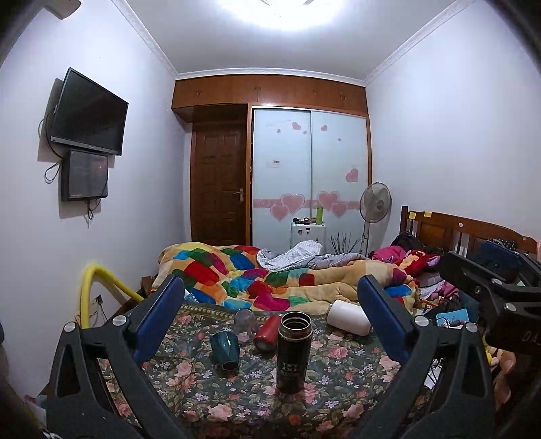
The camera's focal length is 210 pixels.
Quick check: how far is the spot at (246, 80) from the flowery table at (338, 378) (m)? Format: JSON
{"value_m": 2.81}
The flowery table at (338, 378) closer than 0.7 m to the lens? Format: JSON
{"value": true}
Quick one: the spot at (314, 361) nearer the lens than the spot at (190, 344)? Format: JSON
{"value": true}
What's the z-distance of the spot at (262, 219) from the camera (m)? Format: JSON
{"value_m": 2.45}
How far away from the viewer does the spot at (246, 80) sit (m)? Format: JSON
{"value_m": 2.18}
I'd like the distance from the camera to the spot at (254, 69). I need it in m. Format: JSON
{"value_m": 2.13}
